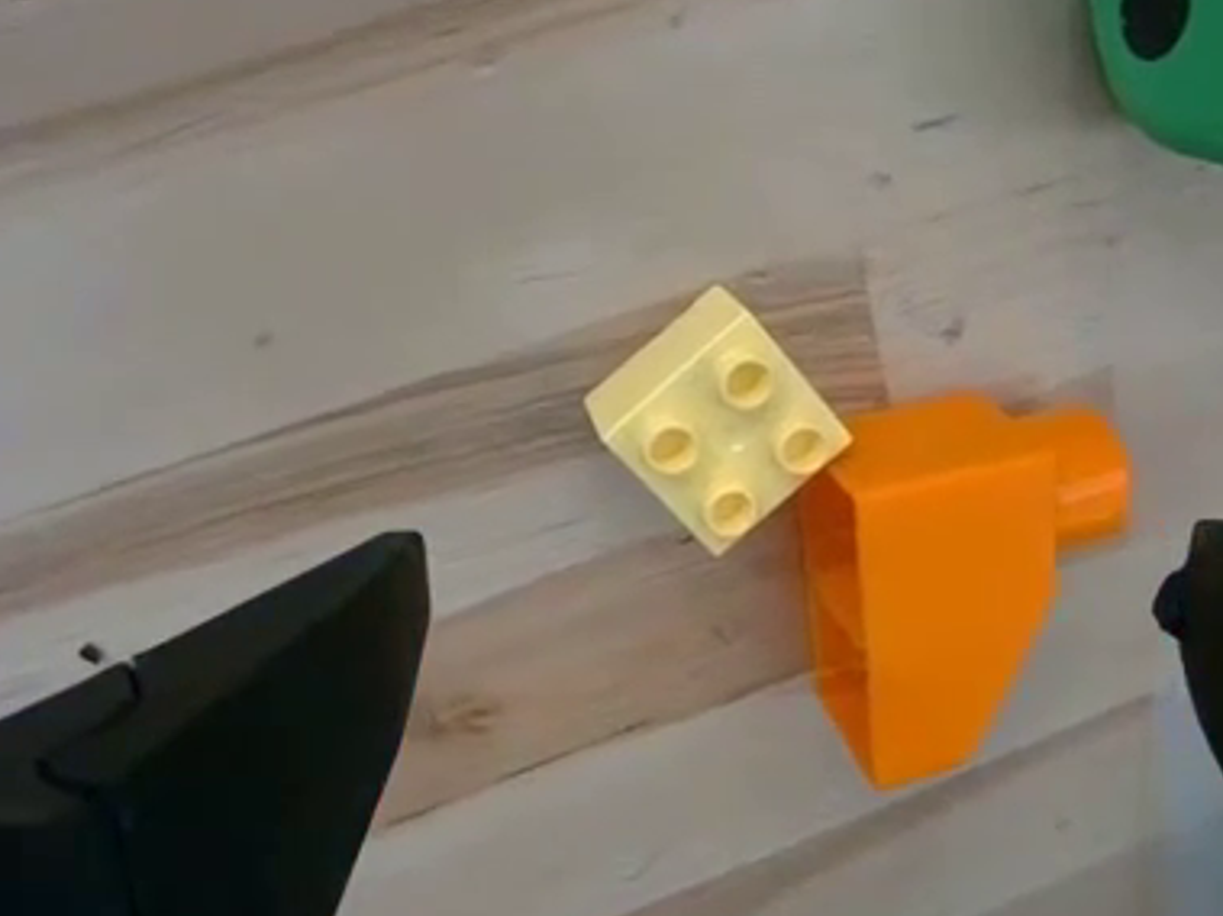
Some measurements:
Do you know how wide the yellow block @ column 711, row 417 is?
0.031 m
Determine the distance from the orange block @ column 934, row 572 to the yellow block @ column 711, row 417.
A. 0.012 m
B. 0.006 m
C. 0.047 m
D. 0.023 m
C
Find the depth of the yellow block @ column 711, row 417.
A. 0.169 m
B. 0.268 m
A
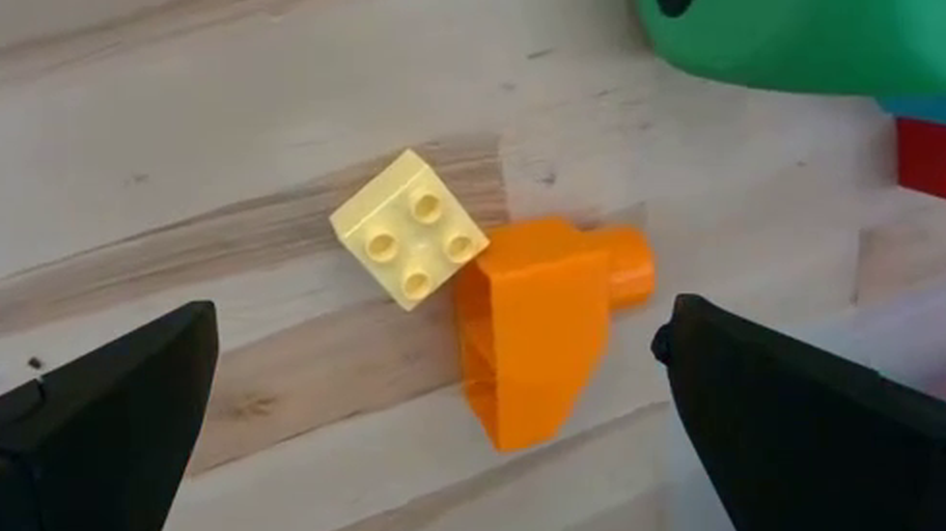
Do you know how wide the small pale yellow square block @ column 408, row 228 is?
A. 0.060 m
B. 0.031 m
B
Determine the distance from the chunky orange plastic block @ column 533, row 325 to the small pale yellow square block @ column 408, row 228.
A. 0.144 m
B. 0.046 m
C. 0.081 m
B
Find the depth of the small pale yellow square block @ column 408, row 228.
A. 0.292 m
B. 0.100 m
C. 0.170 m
C
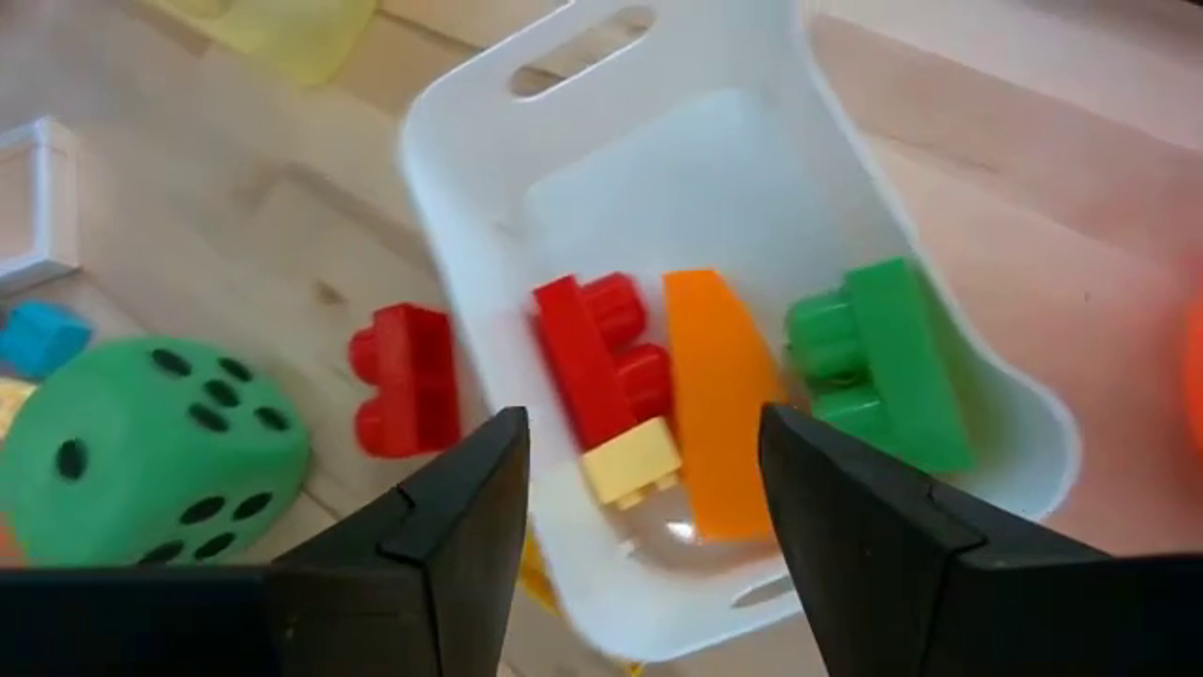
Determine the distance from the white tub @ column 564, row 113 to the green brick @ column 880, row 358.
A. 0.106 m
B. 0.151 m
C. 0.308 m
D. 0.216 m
B
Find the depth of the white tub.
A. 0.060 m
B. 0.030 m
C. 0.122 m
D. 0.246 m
D
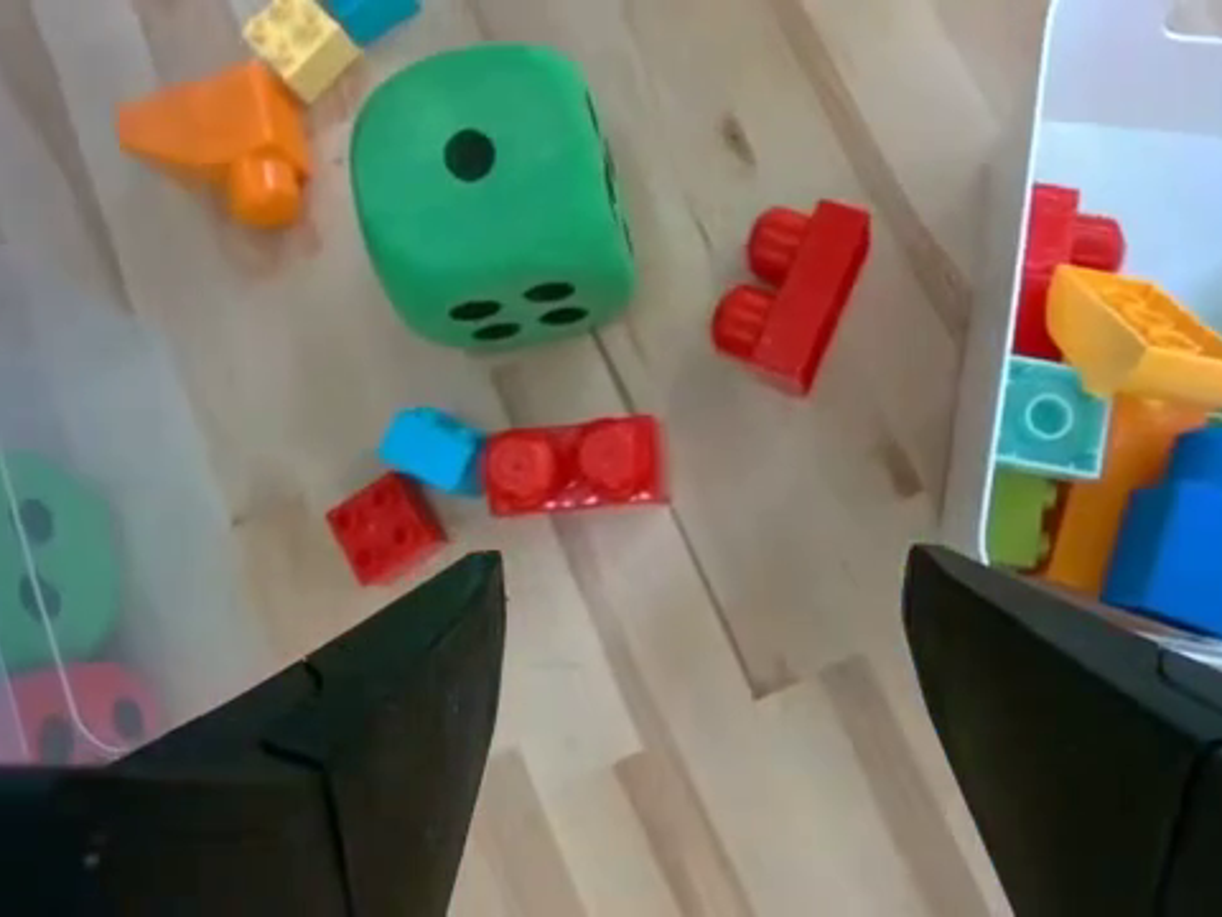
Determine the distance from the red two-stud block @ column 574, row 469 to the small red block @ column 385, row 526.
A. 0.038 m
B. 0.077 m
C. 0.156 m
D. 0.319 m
B
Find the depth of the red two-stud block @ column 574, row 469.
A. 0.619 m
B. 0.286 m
B
